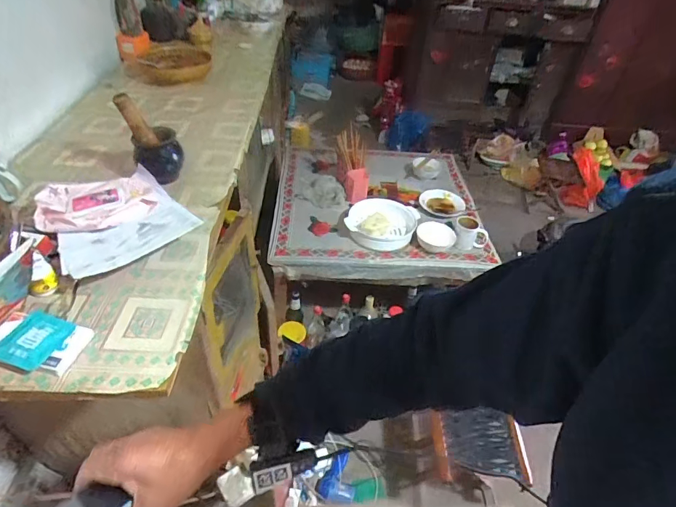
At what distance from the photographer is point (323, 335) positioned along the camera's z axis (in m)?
1.625

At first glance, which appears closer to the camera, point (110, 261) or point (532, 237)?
point (110, 261)

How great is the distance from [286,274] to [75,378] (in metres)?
0.894

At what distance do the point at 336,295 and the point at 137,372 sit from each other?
1.108m

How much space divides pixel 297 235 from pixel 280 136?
98.2 centimetres

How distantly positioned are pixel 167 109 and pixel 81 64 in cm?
33.8

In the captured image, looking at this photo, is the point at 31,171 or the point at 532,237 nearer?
the point at 31,171

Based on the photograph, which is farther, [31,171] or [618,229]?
[31,171]

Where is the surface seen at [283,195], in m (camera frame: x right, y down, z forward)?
(-0.211, -0.222, 1.627)

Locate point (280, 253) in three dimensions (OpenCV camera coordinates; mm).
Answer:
(-190, -1, 1393)

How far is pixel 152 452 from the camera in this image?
0.408 meters

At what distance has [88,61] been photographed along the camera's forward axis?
4.302 ft

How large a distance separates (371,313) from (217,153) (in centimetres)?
92.2

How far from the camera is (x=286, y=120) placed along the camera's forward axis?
2.371 metres

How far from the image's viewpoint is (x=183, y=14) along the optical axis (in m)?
1.590

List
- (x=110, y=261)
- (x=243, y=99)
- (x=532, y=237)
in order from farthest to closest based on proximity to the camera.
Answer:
(x=532, y=237) → (x=243, y=99) → (x=110, y=261)

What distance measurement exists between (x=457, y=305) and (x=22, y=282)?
59.1cm

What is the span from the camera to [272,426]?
1.388 ft

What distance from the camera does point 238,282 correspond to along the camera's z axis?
1.077 meters

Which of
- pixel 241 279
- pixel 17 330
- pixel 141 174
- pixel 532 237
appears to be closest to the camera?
pixel 17 330

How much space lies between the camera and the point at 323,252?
4.598 feet

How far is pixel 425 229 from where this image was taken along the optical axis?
1.460m

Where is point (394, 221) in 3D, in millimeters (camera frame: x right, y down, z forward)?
(201, -113, 1512)
